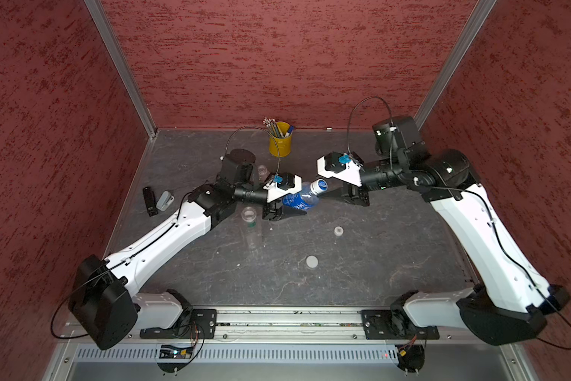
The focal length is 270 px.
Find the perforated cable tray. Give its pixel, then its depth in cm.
(275, 355), 71.5 cm
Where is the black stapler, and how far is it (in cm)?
(150, 198), 97.1 cm
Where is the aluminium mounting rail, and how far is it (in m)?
(220, 324), 0.762 m
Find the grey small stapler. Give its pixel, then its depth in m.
(166, 200), 0.971 m
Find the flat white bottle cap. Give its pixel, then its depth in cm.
(312, 261), 86.8 cm
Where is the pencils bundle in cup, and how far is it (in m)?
(272, 125), 1.016 m
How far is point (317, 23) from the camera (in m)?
0.893
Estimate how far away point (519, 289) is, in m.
0.380
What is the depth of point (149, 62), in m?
1.012
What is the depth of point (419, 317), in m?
0.615
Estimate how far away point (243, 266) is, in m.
0.857
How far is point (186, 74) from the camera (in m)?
1.048
